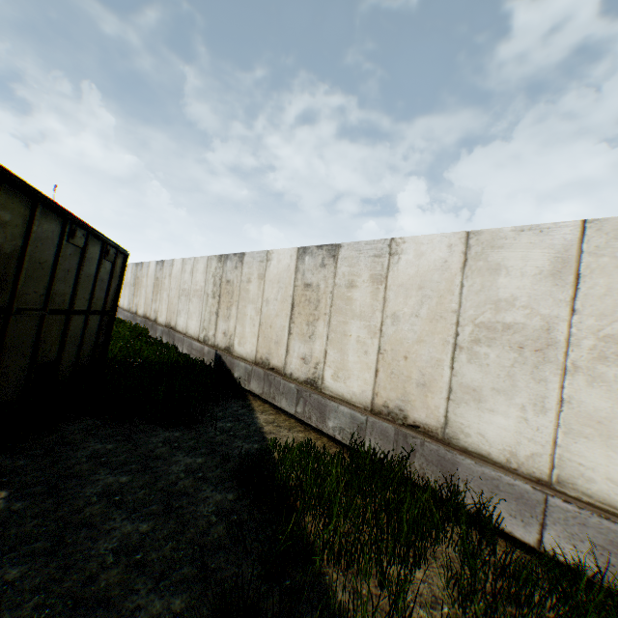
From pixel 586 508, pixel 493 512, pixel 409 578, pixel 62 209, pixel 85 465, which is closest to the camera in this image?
pixel 409 578

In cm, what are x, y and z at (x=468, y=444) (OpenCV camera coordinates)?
(208, 177, 402)

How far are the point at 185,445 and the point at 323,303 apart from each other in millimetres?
3501

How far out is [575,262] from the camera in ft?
11.1

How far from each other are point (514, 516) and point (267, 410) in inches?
191

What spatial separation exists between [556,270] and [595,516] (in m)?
2.53

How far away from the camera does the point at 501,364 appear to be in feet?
12.5

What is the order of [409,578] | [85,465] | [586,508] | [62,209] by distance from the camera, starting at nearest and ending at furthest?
1. [409,578]
2. [586,508]
3. [85,465]
4. [62,209]

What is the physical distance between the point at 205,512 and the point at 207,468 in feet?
3.05

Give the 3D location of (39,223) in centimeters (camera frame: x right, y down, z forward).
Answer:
(-385, -122, 441)

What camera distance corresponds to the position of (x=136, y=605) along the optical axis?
2.44 m

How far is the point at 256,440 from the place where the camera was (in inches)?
218

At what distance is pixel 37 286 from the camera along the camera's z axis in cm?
466

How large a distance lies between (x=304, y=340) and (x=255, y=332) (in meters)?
1.95

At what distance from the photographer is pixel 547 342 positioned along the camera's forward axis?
138 inches

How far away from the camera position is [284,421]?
21.6ft

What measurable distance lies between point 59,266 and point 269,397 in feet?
15.6

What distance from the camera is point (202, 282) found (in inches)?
427

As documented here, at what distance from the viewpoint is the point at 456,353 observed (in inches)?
167

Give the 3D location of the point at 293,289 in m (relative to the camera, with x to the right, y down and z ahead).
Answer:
(-0.36, -0.45, 7.02)

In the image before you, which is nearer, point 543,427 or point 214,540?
point 214,540

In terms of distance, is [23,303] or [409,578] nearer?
[409,578]

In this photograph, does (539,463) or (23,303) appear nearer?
(539,463)
